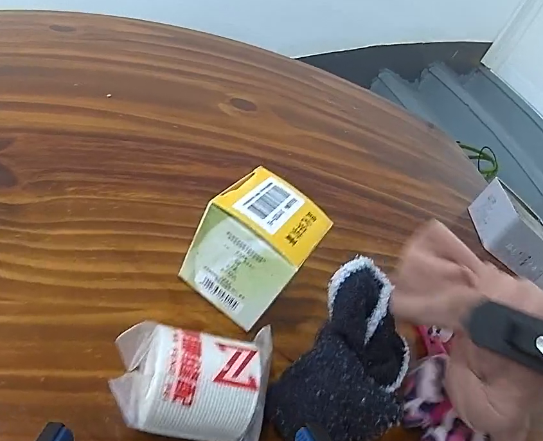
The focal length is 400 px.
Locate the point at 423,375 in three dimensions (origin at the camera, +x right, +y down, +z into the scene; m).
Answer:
(0.082, 0.073, 0.184)

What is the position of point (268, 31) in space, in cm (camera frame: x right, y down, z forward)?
(2.8, -84.6, 162.2)

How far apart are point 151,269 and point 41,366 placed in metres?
0.07

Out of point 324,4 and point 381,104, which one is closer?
point 381,104

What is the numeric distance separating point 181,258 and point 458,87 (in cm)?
186.9

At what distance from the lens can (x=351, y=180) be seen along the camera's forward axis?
1.122ft

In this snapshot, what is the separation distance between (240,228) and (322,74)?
470 mm

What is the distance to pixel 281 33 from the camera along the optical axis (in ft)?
5.37

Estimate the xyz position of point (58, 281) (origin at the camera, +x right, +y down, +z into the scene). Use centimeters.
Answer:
(-9.4, 2.4, 15.5)

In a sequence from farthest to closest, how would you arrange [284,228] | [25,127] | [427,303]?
[25,127]
[284,228]
[427,303]

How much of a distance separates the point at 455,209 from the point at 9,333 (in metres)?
0.45

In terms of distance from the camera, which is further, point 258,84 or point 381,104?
point 381,104

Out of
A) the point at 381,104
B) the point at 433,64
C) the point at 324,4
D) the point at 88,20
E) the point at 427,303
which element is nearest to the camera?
the point at 427,303

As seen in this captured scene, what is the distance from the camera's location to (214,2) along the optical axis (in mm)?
1489

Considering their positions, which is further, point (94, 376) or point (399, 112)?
point (399, 112)

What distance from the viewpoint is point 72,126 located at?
0.24 m

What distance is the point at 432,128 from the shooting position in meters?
0.66

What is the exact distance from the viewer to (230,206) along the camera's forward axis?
0.516 feet

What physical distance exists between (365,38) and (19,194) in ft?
6.02

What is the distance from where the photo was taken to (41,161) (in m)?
0.20

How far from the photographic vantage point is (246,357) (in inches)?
5.09

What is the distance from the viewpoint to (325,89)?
50.8cm

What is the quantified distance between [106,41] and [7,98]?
16.2 cm
